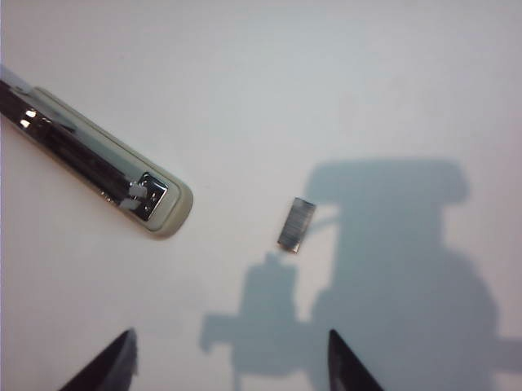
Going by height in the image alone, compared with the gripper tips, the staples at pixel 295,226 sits higher.
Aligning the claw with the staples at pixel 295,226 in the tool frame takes 2.4 centimeters to the right and 4.7 centimeters down.
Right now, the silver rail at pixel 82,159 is 17.8 centimeters from the gripper tips.
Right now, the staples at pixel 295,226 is 12.5 centimeters from the gripper tips.
